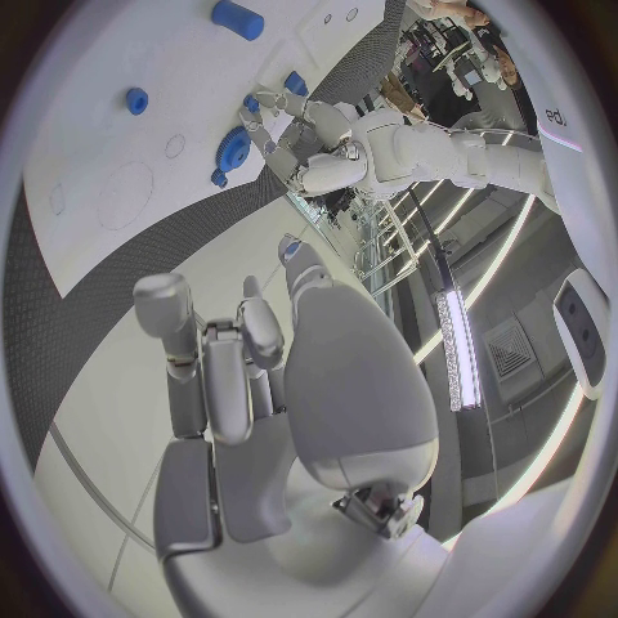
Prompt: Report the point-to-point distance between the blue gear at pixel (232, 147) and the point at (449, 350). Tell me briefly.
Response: The distance is about 0.74 m.

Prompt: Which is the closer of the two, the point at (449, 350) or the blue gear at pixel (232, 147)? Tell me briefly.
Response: The blue gear at pixel (232, 147) is closer to the camera.

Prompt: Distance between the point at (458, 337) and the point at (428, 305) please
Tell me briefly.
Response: About 1.93 m, straight-line.

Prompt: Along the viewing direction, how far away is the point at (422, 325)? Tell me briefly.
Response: Approximately 1.96 m.

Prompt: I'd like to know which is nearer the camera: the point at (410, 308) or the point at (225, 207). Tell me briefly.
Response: The nearer one is the point at (225, 207).

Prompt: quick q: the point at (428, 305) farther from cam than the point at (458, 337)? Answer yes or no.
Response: Yes

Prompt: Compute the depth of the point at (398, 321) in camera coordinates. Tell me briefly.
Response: I'd say 2.24 m.

